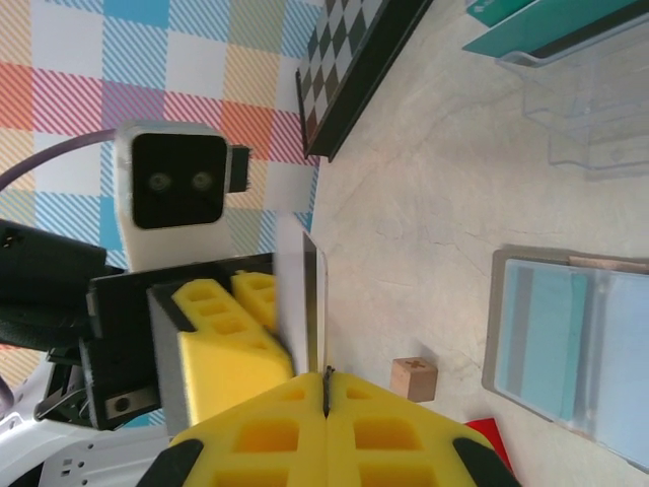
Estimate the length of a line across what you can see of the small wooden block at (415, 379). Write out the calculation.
Physical size ≈ 3.9 cm
Endpoints: (391, 376), (436, 382)
Size in pixels = √((436 − 391)² + (382 − 376)²) = 45 px
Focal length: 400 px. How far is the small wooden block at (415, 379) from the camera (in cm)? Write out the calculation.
Distance = focal length × physical size ÷ size in pixels = 400 × 3.9 ÷ 45 = 34.7 cm
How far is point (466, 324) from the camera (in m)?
0.326
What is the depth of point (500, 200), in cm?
29.8
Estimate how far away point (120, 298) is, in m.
0.162
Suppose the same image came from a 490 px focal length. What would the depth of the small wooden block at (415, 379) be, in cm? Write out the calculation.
Distance = focal length × physical size ÷ size in pixels = 490 × 3.9 ÷ 45 = 42.5 cm
